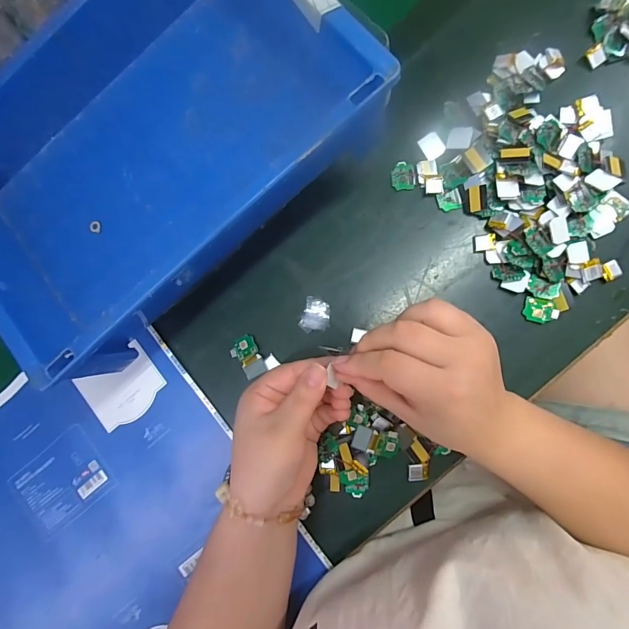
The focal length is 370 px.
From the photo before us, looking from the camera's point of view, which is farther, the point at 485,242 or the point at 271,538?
the point at 485,242

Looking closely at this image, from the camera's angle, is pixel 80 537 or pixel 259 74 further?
pixel 80 537

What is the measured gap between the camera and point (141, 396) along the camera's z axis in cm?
35.9

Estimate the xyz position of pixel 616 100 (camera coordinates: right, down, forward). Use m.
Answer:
(0.258, -0.182, 0.318)

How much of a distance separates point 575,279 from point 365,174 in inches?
7.95

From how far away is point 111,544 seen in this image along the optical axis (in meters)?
0.356

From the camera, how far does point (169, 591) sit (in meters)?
0.344

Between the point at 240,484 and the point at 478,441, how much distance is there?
169 mm

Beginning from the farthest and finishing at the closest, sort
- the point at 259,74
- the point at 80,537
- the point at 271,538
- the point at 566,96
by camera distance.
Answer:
the point at 80,537
the point at 566,96
the point at 259,74
the point at 271,538

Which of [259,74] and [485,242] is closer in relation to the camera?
[259,74]

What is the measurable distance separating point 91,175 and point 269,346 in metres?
0.206

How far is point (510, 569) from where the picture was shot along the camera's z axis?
221 millimetres

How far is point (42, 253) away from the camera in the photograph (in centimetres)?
31.5

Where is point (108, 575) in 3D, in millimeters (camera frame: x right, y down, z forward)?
(-196, 248, 354)

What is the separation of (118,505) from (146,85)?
1.243 ft

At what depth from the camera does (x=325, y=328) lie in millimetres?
342

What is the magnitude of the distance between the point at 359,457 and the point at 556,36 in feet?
1.362

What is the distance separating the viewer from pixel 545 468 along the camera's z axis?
260 mm

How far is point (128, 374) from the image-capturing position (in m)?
0.357

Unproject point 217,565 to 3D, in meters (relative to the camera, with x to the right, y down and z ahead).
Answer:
(-0.070, 0.181, 0.269)

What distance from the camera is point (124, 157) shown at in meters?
0.305

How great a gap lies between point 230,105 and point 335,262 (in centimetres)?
15.4

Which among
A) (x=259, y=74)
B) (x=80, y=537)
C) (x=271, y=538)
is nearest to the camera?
(x=271, y=538)
